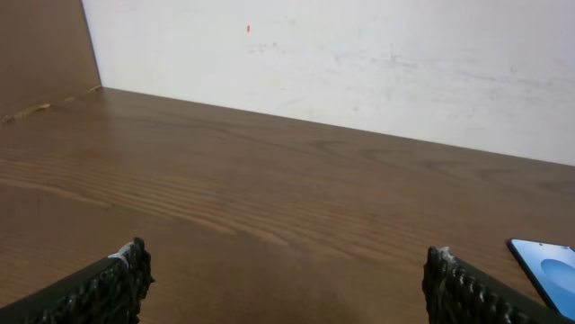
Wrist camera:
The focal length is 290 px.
Along where the gripper points, the separation between its tips and the phone is 0.18 m.
The phone is positioned to the gripper's right.
